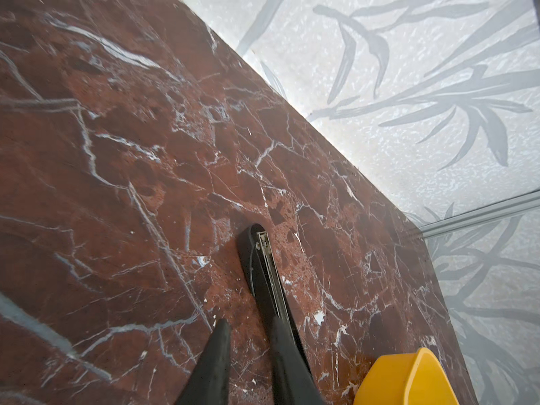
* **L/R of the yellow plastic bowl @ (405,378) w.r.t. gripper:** right
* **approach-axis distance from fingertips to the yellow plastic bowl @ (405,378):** 0.075 m
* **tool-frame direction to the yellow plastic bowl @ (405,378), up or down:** down
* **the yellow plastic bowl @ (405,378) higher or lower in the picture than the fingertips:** lower
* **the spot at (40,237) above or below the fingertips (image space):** above
